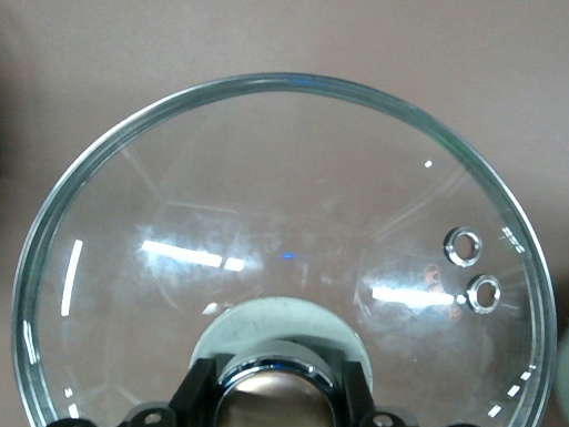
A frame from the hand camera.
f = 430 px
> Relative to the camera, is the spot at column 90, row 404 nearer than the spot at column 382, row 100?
No
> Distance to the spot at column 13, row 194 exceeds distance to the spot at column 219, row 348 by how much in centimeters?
~37.6cm
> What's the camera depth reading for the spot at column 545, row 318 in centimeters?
~18.6cm
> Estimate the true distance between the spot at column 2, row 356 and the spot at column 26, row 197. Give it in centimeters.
~22.5cm
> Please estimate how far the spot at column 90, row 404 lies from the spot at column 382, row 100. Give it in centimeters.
~19.6cm
